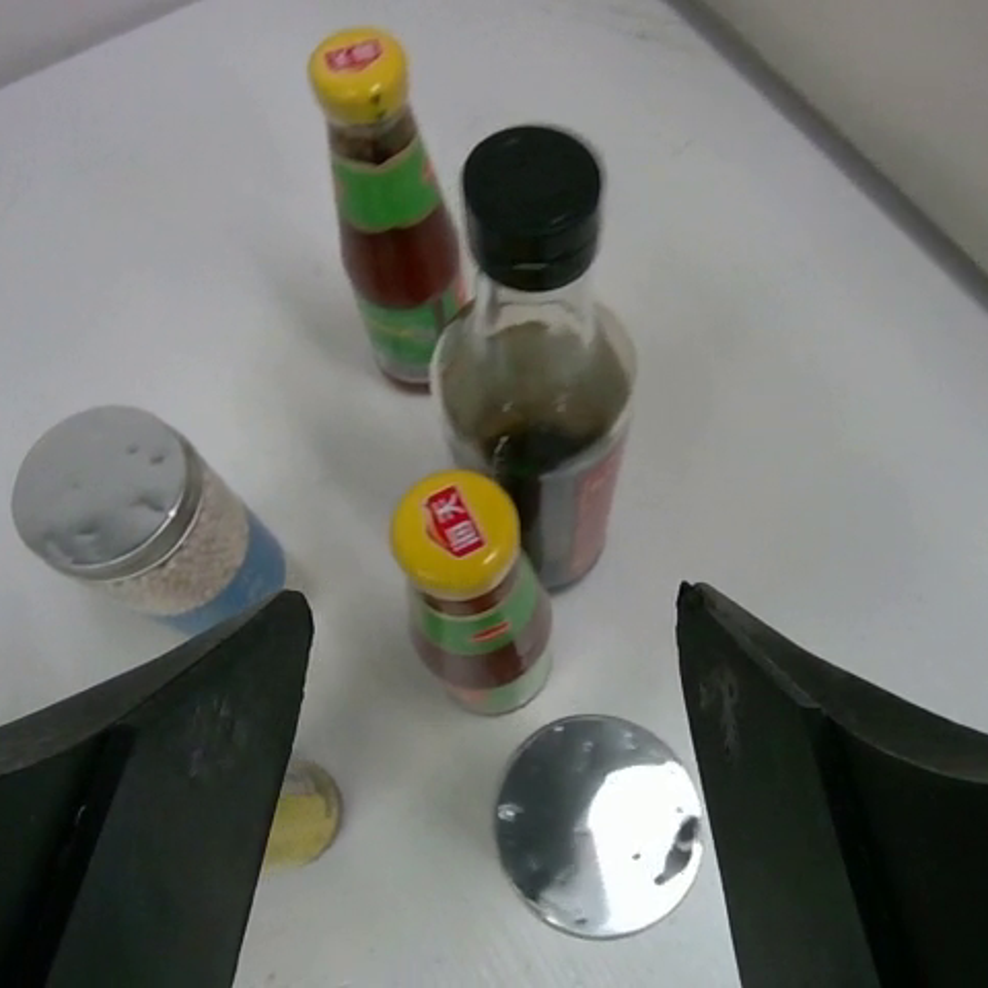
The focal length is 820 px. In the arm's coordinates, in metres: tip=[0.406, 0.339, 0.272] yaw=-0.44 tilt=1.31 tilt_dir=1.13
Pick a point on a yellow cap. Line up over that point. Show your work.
Yellow cap: pixel (359, 62)
Spot straight below the gripper: (508, 767)
Error right in the image ≈ -0.047 m
Error up in the image ≈ 0.196 m
Image right, in the arm's axes = (cos(yaw), sin(yaw)) = (cos(-0.44), sin(-0.44)) = (0.905, -0.426)
Image up, in the arm's axes = (-sin(yaw), cos(yaw)) = (0.426, 0.905)
Move = error right * image right + error up * image up = -0.047 * (0.905, -0.426) + 0.196 * (0.426, 0.905) = (0.041, 0.197) m
Target = tip + move = (0.406, 0.339) + (0.041, 0.197) = (0.447, 0.536) m
Length of the move = sqrt(0.041^2 + 0.197^2) = 0.201 m
Lined up before moving (within 0.02 m)? 0.201 >= 0.02, so no
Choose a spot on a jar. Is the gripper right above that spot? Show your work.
Jar: pixel (120, 505)
Spot straight below the gripper: (508, 767)
Error right in the image ≈ -0.119 m
Error up in the image ≈ 0.060 m
Image right, in the arm's axes = (cos(yaw), sin(yaw)) = (cos(-0.44), sin(-0.44)) = (0.905, -0.426)
Image up, in the arm's axes = (-sin(yaw), cos(yaw)) = (0.426, 0.905)
Move = error right * image right + error up * image up = -0.119 * (0.905, -0.426) + 0.060 * (0.426, 0.905) = (-0.082, 0.105) m
Target = tip + move = (0.406, 0.339) + (-0.082, 0.105) = (0.324, 0.444) m
Length of the move = sqrt((-0.082)^2 + 0.105^2) = 0.133 m
Lined up (within 0.02 m)? 0.133 >= 0.02, so no
